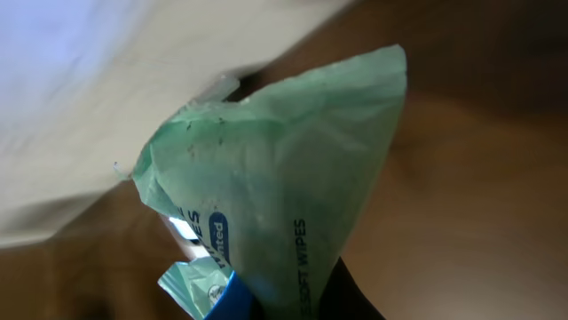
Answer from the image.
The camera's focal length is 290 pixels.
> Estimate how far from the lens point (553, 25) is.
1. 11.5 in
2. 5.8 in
2. 5.8 in
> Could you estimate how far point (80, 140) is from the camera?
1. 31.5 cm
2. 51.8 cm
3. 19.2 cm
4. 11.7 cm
1. 31.5 cm
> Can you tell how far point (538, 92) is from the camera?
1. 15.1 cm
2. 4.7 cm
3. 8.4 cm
1. 15.1 cm
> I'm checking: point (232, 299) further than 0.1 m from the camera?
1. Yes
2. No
2. No
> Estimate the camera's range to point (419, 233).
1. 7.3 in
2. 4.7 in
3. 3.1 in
1. 7.3 in
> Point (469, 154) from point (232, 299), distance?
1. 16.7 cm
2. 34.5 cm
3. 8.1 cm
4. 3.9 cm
1. 16.7 cm
